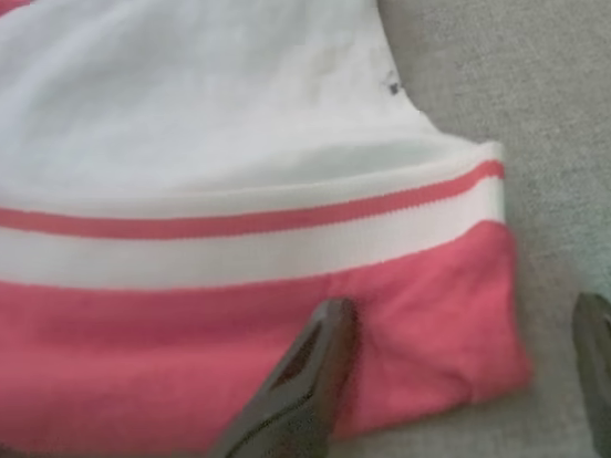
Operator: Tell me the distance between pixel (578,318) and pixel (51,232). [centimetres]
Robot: 9.9 cm
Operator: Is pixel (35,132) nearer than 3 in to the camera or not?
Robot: no
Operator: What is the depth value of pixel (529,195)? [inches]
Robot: 4.4 in
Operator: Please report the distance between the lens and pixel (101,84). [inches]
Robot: 5.7 in
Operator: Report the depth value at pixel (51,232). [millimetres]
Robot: 119 mm
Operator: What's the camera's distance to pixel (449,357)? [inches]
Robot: 3.4 in
